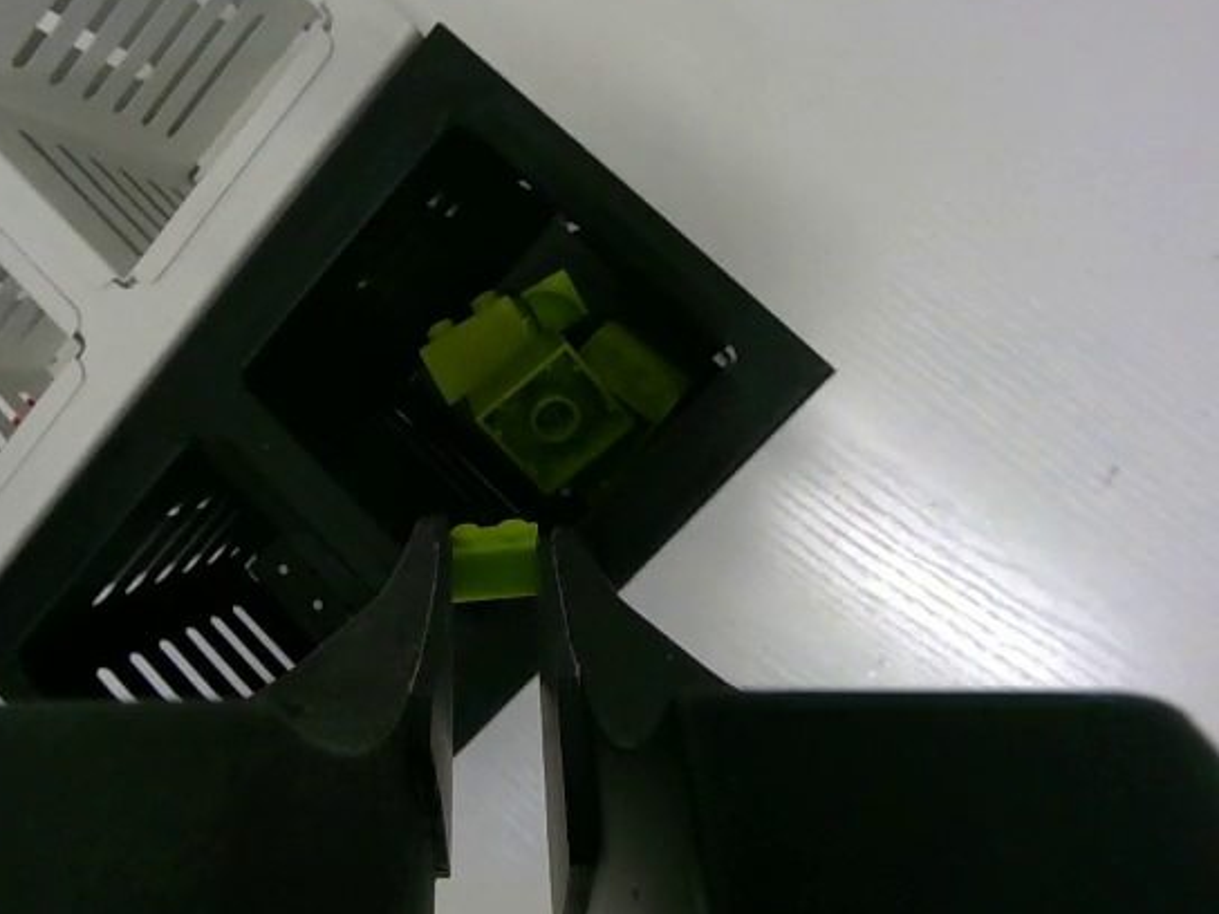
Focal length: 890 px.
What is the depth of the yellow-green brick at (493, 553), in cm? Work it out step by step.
Actual size ≈ 1.2 cm
Endpoints: (491, 526), (497, 600)
Size in the image = sqrt((497 - 491)^2 + (600 - 526)^2) = 74 px
Distance = focal length * actual size / size in the image = 890 * 1.2 / 74 = 14.4 cm
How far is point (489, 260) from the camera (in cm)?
26.5
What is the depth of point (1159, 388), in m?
0.27
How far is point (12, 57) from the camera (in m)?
0.22
